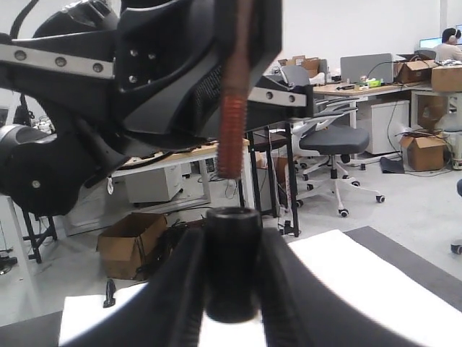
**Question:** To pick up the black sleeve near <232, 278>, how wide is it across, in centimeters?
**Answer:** 1.5 cm.

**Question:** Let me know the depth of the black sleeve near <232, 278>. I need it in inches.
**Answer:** 4.2 in.

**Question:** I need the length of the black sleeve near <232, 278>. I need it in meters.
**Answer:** 0.034 m.

